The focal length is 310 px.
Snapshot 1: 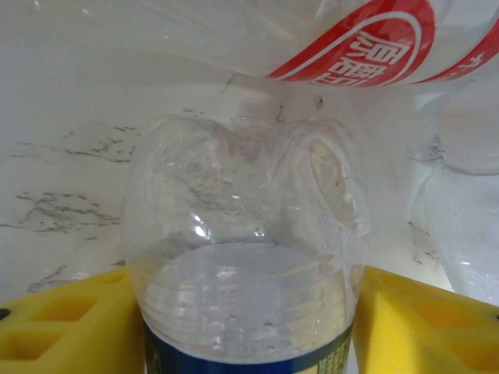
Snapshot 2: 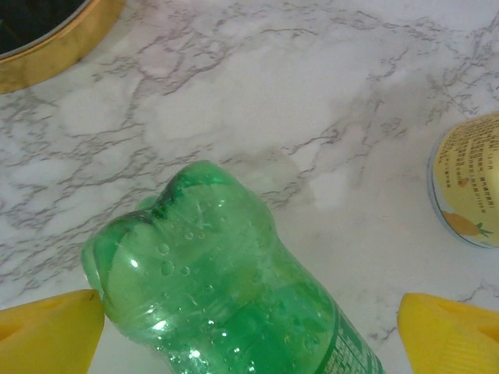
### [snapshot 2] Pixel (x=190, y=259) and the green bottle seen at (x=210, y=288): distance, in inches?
0.4 inches

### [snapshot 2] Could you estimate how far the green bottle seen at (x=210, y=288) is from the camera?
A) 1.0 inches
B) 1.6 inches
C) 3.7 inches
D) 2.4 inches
C)

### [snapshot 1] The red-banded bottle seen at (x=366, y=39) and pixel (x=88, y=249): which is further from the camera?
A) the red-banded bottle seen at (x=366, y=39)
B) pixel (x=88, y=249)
B)

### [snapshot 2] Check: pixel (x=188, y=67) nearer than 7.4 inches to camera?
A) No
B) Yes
B)

